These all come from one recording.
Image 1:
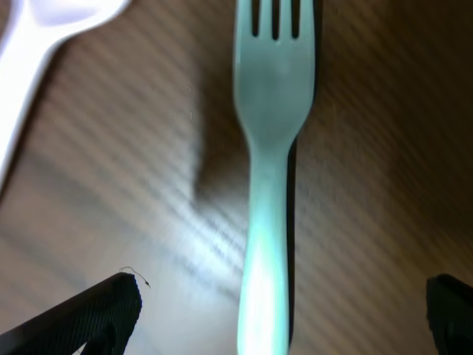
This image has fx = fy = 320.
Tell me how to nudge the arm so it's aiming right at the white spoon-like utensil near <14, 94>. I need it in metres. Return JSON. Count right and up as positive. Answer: {"right_m": -0.091, "up_m": 0.050}
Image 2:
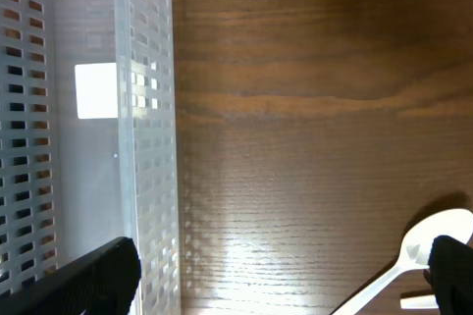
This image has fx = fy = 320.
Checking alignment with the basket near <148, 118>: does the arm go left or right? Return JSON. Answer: {"answer": "left"}
